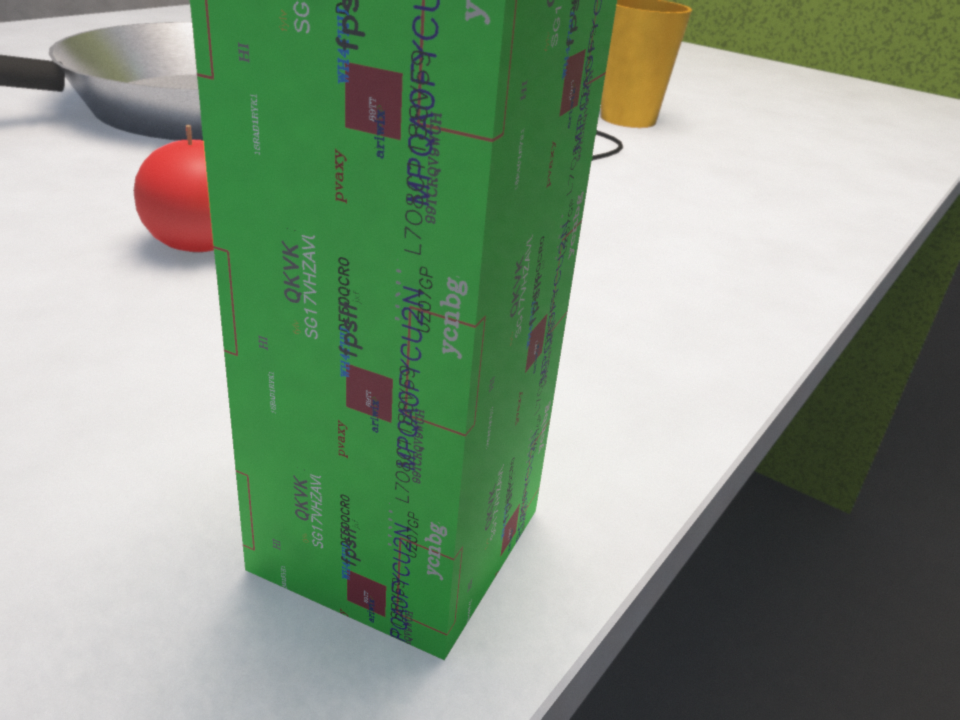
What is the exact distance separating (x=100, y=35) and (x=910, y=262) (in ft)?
3.19

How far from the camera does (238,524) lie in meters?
0.29

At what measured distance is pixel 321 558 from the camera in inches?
9.80

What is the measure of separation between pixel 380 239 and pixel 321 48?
4.2 centimetres

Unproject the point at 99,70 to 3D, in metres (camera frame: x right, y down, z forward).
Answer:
(-0.325, -0.247, 0.701)

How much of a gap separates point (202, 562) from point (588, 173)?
0.18 metres

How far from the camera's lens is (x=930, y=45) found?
96.6 cm

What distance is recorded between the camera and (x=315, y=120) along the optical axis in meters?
0.18

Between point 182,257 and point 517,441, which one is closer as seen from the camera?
point 517,441

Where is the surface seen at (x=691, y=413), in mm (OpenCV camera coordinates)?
(95, 24, 369)

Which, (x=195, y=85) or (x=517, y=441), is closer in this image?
(x=517, y=441)

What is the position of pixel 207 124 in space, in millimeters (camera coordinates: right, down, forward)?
(-63, -55, 191)

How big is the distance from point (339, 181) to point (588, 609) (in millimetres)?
163

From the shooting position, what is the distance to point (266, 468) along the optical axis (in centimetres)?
24.0

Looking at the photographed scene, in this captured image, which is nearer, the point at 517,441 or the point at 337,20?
the point at 337,20

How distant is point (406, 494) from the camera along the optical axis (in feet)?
0.72

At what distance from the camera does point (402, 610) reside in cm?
24.4

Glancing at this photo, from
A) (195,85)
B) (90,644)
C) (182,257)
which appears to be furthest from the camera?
(195,85)

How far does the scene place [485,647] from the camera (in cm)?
25.3

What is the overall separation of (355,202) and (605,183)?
1.520ft

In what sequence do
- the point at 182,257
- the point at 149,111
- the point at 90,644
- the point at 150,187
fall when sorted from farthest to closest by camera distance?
the point at 149,111, the point at 182,257, the point at 150,187, the point at 90,644

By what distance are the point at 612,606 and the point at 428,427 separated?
0.11m

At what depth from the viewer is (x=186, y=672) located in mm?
237
